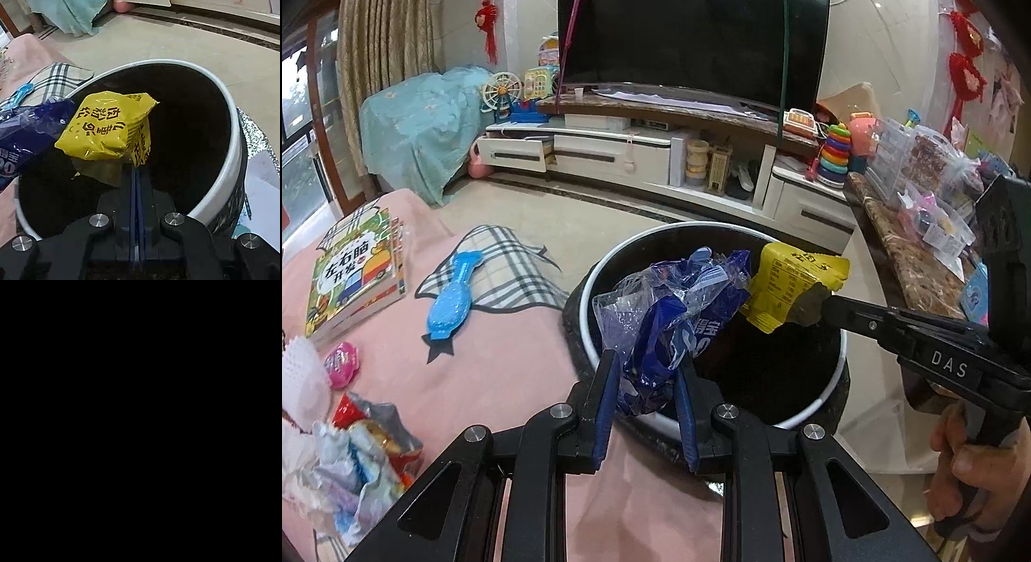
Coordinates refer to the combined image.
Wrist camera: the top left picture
the yellow snack packet located at 109,128 width across: 1.9 inches
Euclidean distance the yellow snack packet located at 109,128 to the blue wrapper located at 13,152: 3.1 inches
